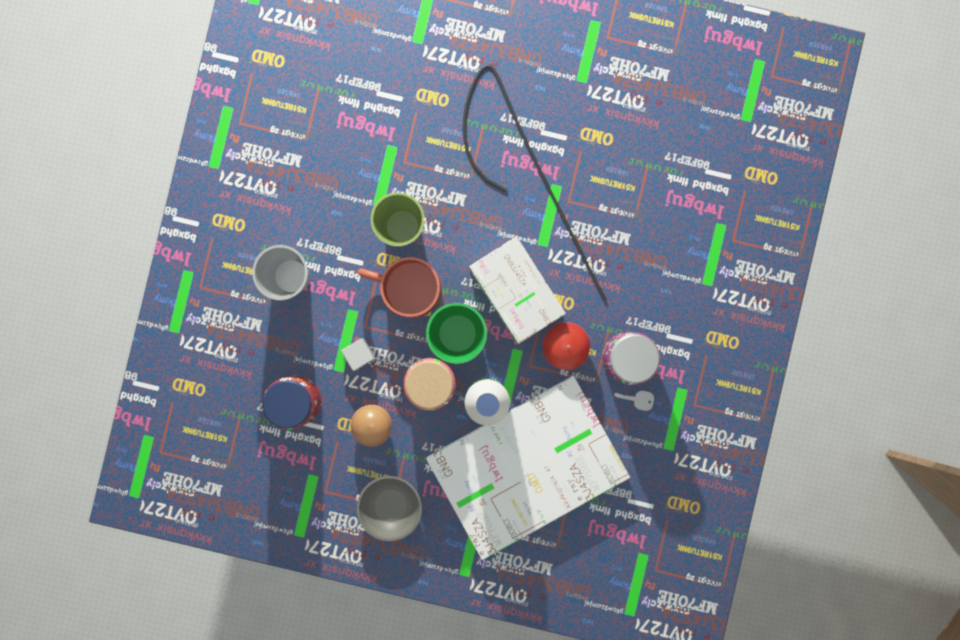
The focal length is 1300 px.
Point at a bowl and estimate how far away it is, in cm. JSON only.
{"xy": [389, 508], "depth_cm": 179.8}
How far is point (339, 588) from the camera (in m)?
2.75
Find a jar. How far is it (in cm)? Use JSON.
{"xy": [430, 383], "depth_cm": 170.3}
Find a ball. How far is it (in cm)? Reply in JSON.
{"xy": [371, 425], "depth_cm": 174.7}
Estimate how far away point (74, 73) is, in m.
2.76
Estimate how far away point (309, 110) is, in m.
1.81
